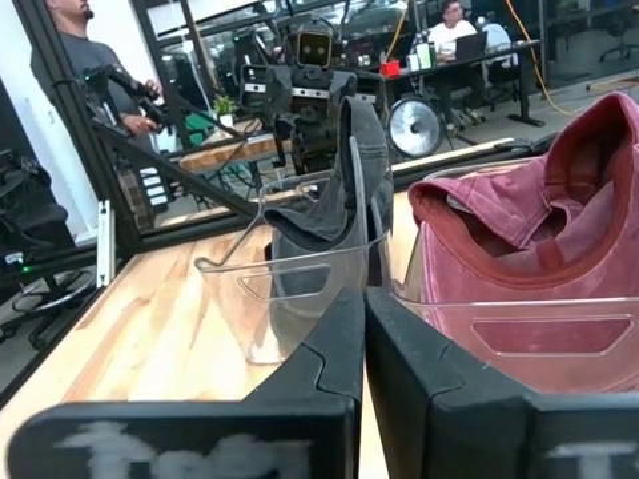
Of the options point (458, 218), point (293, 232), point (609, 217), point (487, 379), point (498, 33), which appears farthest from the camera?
point (498, 33)

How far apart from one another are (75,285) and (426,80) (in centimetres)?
338.4

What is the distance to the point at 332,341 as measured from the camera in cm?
7.6

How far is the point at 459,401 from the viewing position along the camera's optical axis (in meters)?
0.06

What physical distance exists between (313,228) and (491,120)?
4.97 m

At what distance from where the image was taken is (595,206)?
31.5 centimetres

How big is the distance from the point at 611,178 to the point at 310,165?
0.48 metres

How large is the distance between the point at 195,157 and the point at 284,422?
185.0 cm

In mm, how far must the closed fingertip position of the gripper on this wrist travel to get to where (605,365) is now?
206

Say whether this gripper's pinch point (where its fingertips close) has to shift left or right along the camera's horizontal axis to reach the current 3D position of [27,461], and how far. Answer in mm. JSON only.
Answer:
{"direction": "left", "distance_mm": 36}

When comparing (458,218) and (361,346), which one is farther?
(458,218)

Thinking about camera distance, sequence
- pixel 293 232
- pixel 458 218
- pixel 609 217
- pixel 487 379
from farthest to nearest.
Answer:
1. pixel 293 232
2. pixel 458 218
3. pixel 609 217
4. pixel 487 379

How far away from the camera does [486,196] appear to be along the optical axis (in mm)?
376

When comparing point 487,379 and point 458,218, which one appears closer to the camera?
point 487,379

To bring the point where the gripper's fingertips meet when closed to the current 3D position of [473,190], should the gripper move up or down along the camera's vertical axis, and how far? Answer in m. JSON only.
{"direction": "up", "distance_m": 0.060}

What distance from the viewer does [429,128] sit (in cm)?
360.0

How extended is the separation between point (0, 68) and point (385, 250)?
381.9 centimetres

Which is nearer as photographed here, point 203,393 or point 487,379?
point 487,379

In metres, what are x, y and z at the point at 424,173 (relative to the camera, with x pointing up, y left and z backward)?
(0.121, -0.191, -0.789)

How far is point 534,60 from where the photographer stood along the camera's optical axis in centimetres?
455.6

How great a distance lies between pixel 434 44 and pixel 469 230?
3.81m

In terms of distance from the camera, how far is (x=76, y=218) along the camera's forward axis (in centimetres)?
315.4

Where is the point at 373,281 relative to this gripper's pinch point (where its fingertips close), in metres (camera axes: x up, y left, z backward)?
(-0.016, -0.031, -0.241)

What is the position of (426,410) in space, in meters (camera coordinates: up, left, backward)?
(-0.024, -0.015, -0.060)

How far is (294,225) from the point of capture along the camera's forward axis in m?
0.50

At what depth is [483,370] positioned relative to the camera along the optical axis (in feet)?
0.21

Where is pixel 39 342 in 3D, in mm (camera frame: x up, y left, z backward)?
(-590, 1603, -2486)
